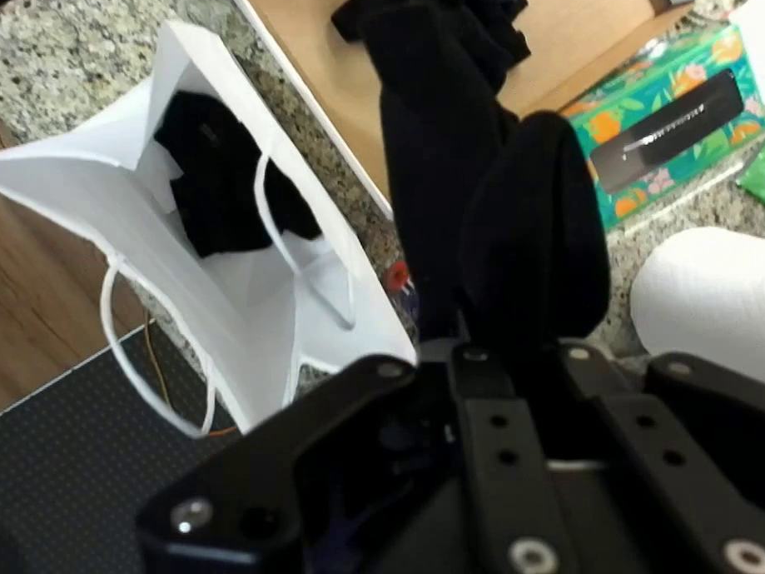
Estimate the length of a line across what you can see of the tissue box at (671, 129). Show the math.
Real size ≈ 13.2 cm
Opposite edges: (632, 64), (698, 172)
Size in pixels = √((698 - 632)² + (172 - 64)²) = 127 px
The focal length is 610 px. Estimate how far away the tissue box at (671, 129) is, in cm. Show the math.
Depth = focal length × real size / size in pixels = 610 × 13.2 / 127 = 63.4 cm
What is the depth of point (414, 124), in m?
0.16
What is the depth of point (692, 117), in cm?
62.0
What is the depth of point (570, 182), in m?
0.14
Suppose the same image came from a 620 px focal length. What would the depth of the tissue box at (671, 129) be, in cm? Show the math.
Depth = focal length × real size / size in pixels = 620 × 13.2 / 127 = 64.4 cm
